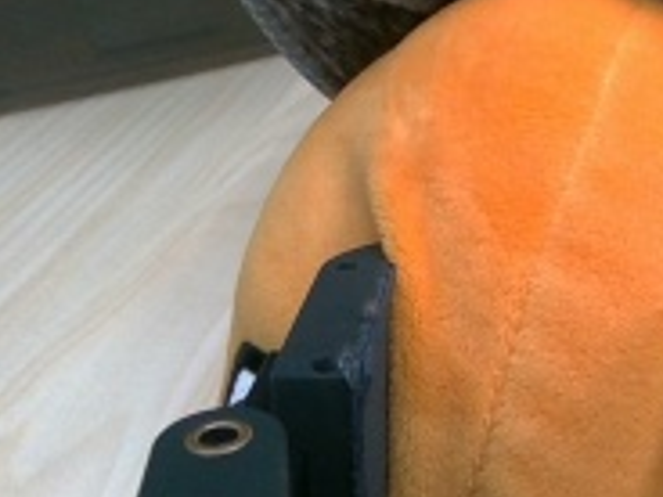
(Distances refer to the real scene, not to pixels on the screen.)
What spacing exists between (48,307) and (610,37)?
0.643 ft

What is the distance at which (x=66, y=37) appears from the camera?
11.77 inches

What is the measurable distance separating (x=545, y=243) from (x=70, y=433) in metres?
0.165

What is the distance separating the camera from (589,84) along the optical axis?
0.281 ft

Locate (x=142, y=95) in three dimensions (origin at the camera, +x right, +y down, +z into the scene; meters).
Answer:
(-0.070, -0.059, 0.316)

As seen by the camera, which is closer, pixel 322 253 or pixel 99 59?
pixel 322 253

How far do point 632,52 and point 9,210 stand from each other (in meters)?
0.232

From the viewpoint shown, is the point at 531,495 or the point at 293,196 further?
the point at 293,196

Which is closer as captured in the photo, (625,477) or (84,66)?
(625,477)

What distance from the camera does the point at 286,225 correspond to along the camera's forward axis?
114mm

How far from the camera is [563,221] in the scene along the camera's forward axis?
0.266 ft

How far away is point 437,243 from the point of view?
8.6cm

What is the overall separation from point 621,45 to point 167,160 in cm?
21.9

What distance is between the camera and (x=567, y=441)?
2.97 inches

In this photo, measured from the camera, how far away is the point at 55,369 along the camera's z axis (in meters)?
0.228

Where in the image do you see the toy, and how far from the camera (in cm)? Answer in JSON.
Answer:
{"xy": [556, 181], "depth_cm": 8.3}

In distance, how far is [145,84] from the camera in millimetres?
321

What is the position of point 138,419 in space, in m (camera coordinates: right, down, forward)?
(-0.048, 0.044, 0.214)
